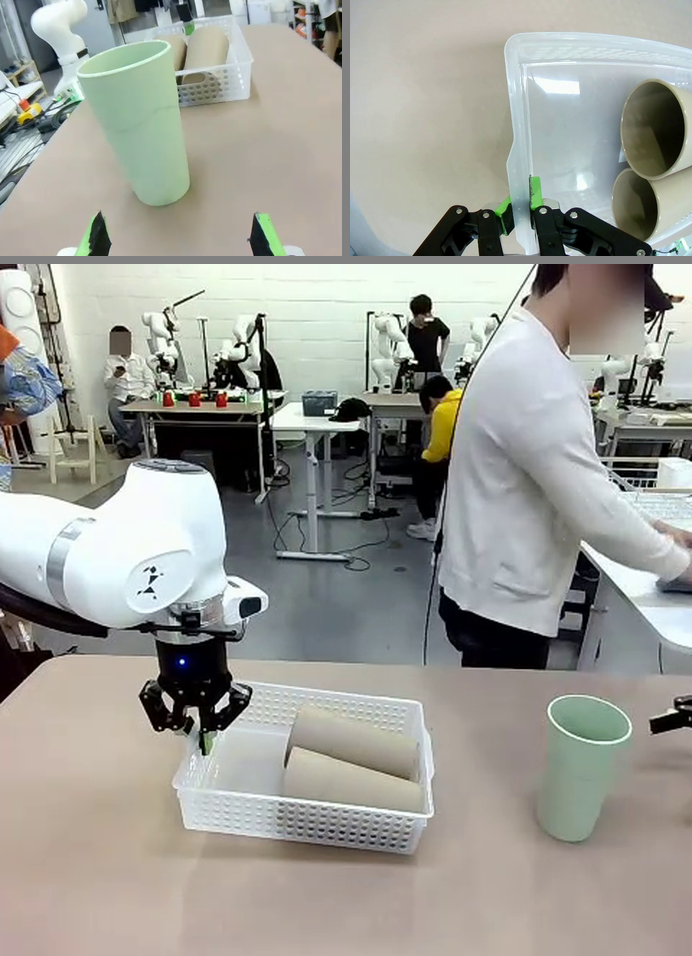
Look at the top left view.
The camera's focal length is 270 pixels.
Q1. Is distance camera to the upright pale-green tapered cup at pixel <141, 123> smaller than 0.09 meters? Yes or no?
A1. No.

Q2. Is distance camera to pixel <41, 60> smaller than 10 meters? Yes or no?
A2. Yes.

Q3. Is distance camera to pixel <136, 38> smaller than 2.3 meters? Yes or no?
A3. No.

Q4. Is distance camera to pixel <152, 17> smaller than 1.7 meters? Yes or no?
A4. No.

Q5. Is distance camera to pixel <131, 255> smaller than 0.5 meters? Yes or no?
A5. Yes.

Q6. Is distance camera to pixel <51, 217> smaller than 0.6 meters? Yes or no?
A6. Yes.

